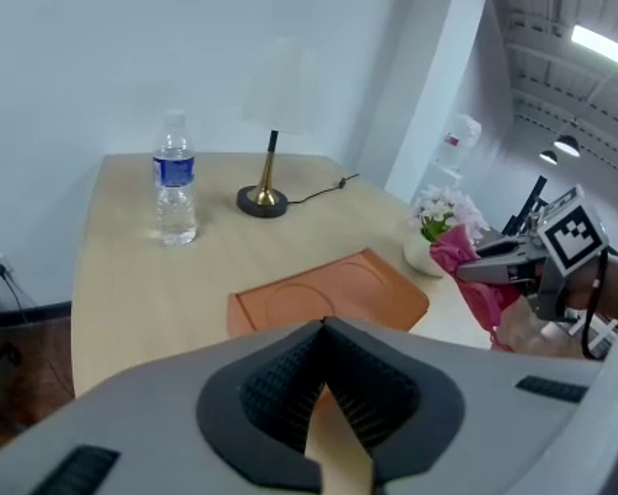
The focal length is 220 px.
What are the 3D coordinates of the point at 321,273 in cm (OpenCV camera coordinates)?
(1.7, 3.7, 31.1)

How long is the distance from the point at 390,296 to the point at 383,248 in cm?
25.4

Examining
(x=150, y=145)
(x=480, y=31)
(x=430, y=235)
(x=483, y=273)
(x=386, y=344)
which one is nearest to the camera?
(x=386, y=344)

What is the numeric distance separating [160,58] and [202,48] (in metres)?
0.142

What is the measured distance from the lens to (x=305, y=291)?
27.9 cm

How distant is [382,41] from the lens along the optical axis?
807 millimetres

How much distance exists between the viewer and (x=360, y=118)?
1.096 meters

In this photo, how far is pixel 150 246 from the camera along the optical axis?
34.7 centimetres

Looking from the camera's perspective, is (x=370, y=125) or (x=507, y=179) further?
(x=507, y=179)

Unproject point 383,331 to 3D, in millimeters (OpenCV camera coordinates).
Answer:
(34, 40, 97)

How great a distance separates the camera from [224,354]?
81 millimetres

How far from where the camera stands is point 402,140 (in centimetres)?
108.0

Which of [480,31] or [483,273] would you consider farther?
[480,31]

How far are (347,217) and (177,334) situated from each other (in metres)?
0.503

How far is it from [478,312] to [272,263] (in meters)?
0.339

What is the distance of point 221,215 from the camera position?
47.6 cm

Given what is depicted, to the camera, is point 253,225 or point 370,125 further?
point 370,125

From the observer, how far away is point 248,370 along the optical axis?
2.75 inches

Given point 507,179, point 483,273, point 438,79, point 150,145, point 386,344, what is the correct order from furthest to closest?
point 507,179 > point 438,79 > point 150,145 > point 483,273 > point 386,344

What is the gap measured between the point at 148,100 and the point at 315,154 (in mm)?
796

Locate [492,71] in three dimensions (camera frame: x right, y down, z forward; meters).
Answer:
(2.405, -2.190, 1.715)

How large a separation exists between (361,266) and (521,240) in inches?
9.53

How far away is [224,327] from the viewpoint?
285mm
